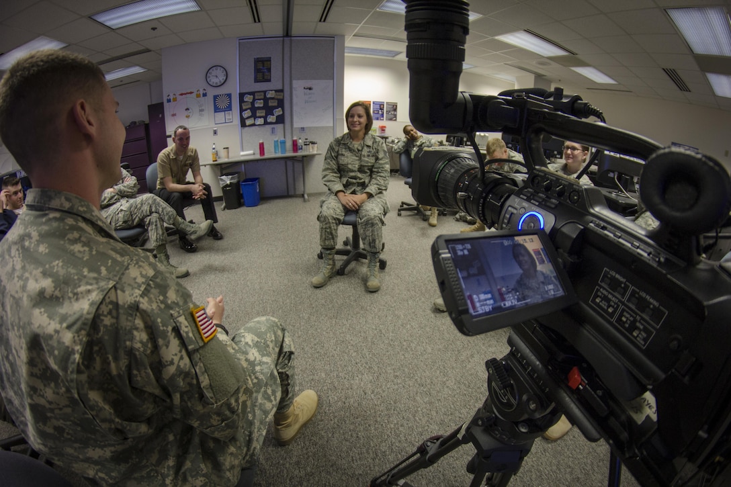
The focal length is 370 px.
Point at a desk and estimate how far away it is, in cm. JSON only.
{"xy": [265, 158], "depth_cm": 390.5}
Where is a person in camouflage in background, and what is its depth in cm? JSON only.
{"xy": [354, 192], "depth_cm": 248.5}
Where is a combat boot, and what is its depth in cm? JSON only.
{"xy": [295, 418], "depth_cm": 136.8}
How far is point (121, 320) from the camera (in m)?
0.714
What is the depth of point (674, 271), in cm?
58.8
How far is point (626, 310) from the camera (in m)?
0.633
